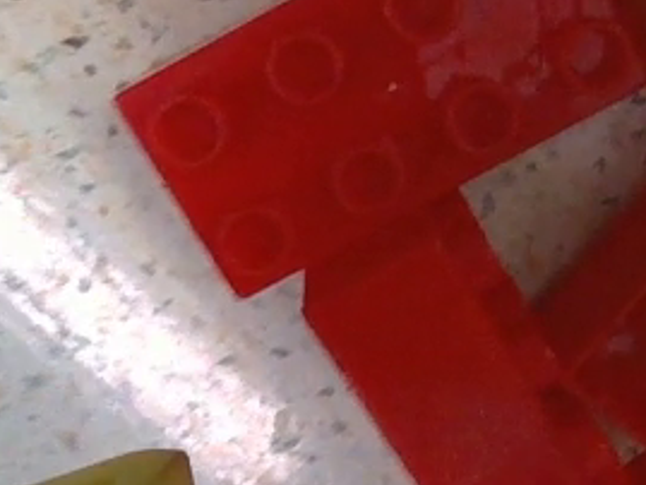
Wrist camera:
In terms of depth, which comes first from the camera: the long red brick seen at <481, 452> or the surface at <133, 382>? Reply in plain English.
Answer: Of the long red brick seen at <481, 452> and the surface at <133, 382>, the shallower in depth is the long red brick seen at <481, 452>.
Depth reading at the surface at <325, 404>? Use mm. Reply in plain English.
Answer: The distance from the camera to the surface at <325, 404> is 153 millimeters.
Would you say the surface at <512, 147> sits under 200 millimeters away from the camera? Answer yes or no.
Answer: Yes.
Could you estimate how far the surface at <618, 373> is from the camera? Use mm. Reply in plain English.
Answer: The z-distance from the camera to the surface at <618, 373> is 128 millimeters.
How much deeper does the surface at <298, 327> sit in the image than the surface at <428, 200>? Use mm. Reply in plain English.
Answer: Taking the surface at <428, 200> as the reference, the surface at <298, 327> is farther away by 28 millimeters.
Camera-to-surface at <623, 334> range? Use mm. Reply in plain English.
Answer: The depth of the surface at <623, 334> is 127 millimeters.
